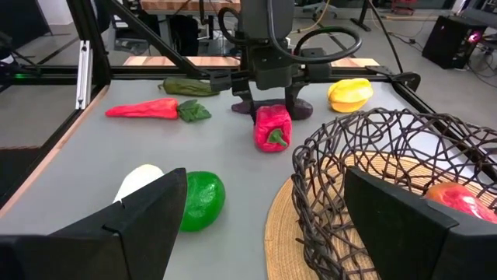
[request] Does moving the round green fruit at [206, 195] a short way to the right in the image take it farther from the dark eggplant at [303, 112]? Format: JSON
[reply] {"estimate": "no"}
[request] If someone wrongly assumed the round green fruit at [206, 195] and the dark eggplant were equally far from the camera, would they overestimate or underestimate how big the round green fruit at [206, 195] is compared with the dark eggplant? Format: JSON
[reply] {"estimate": "overestimate"}
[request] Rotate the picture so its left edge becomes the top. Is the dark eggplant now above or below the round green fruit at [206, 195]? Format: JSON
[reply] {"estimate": "below"}
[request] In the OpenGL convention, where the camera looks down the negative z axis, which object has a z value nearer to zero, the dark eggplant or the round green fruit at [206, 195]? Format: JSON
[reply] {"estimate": "the round green fruit"}
